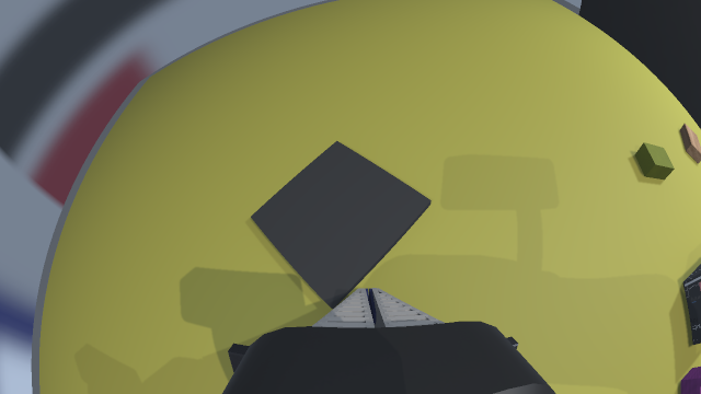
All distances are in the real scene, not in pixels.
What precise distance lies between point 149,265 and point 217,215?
8.7 cm

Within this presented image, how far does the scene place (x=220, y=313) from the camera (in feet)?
0.465

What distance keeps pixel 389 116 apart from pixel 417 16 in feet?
0.894

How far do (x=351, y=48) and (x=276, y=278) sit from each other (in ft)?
0.952

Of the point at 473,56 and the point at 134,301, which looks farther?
the point at 473,56

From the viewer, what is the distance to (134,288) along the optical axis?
162 millimetres

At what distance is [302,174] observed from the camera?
0.184 meters

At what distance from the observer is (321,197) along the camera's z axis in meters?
0.170

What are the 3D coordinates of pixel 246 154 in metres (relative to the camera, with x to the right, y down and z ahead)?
(-0.094, -0.038, 0.217)

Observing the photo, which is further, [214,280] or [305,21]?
[305,21]

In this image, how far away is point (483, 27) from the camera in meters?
0.292

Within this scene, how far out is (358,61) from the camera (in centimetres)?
27.1

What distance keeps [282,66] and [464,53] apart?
0.777 ft

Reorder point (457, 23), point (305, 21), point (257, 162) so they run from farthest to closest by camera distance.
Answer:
point (305, 21) → point (457, 23) → point (257, 162)

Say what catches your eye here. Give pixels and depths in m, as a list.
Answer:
- tile (338, 220): 0.158 m

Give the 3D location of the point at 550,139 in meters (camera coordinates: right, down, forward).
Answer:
(0.169, -0.049, 0.166)

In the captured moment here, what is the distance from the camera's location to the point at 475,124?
0.615ft

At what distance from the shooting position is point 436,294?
12.7cm
